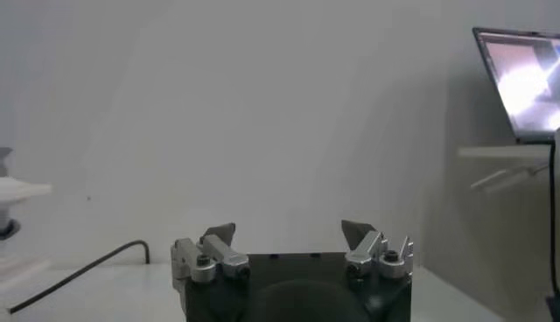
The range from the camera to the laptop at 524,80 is 56 centimetres.
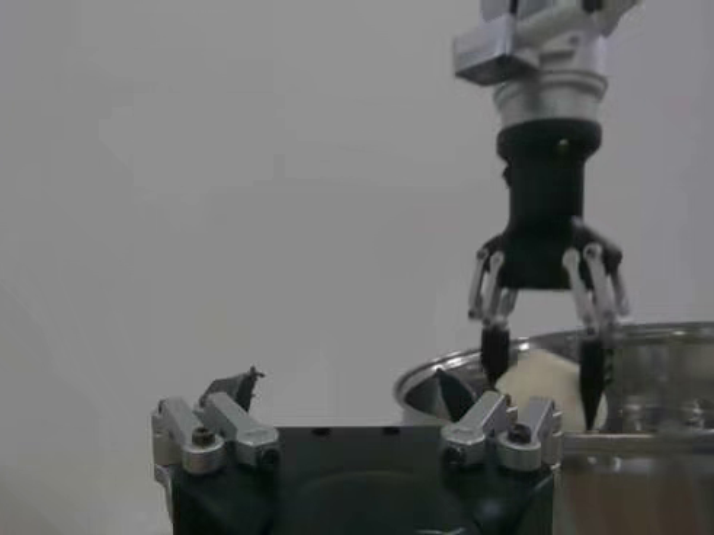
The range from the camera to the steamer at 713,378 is 40 centimetres.
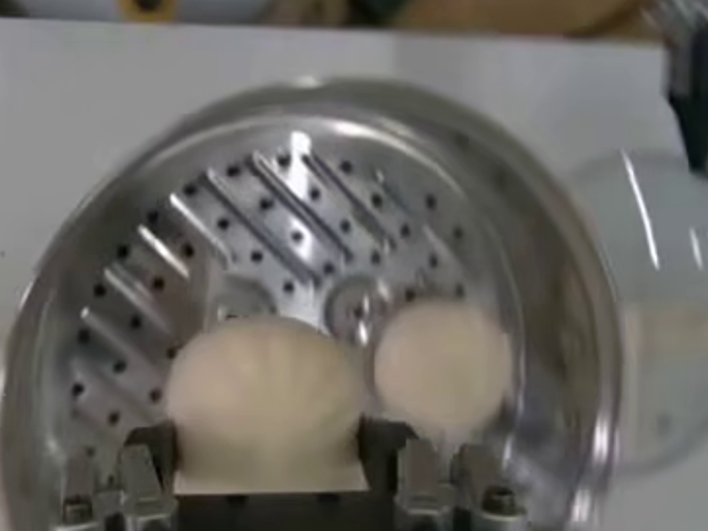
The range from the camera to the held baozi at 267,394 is 22 centimetres.
